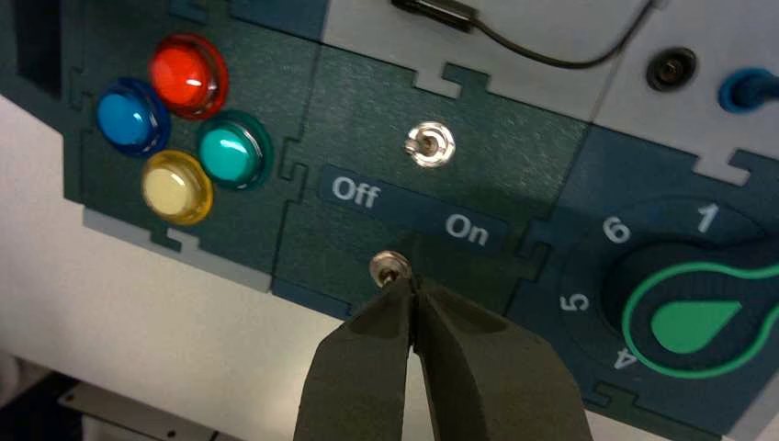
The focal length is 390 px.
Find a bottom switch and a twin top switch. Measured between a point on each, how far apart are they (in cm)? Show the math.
Bottom switch: at (389, 266), depth: about 16.1 cm
Twin top switch: at (428, 143), depth: about 14.6 cm
Gap in the image plane: about 5.0 cm
Depth gap = 16.1 - 14.6 = 1.5 cm
Distance = sqrt(gap in the image plane^2 + depth gap^2) = sqrt(5.0^2 + 1.5^2) = 5.2 cm
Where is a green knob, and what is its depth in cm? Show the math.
Position in the image: (702, 317)
Edge pixels: (689, 245), (693, 378)
Span in the image = sqrt((693 - 689)^2 + (378 - 245)^2) = 133 px
True span: about 4.5 cm
Depth = focal length * true span / span in the image = 390 * 4.5 / 133 = 13.2 cm
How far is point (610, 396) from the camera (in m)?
0.162
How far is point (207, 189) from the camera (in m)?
0.168
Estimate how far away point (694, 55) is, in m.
0.120
